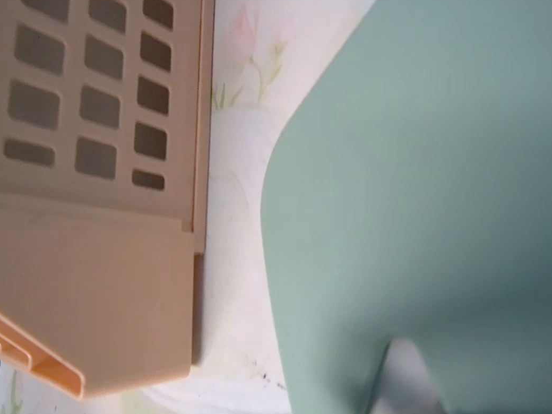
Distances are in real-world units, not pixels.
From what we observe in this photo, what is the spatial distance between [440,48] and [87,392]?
0.16m

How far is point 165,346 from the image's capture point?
161mm

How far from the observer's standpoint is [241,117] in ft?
0.57

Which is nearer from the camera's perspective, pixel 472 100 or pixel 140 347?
pixel 472 100

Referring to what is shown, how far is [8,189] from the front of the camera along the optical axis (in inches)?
5.20

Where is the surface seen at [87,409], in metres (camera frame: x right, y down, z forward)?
(-0.129, 0.133, 0.264)

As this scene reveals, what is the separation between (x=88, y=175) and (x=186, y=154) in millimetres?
44

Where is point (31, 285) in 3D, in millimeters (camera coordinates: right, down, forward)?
(-80, 25, 132)

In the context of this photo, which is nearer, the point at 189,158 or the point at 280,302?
the point at 280,302

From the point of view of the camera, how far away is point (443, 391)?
8.6cm

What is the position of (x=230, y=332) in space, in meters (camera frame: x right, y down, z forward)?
(-0.019, 0.052, 0.158)

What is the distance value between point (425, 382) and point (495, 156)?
0.06 meters

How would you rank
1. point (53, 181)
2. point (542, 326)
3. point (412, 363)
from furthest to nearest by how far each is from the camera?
point (53, 181) → point (412, 363) → point (542, 326)

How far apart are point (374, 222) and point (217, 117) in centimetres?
11.0

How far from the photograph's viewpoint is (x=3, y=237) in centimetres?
12.8

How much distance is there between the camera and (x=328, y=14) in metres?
0.14

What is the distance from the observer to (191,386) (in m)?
0.17

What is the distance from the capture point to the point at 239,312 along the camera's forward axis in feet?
0.51

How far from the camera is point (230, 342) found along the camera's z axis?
0.516ft

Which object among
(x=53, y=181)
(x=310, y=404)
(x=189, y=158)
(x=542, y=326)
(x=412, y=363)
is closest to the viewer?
(x=542, y=326)

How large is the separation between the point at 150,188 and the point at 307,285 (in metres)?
0.08

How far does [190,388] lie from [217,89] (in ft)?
0.45

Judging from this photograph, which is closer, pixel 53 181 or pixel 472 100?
pixel 472 100
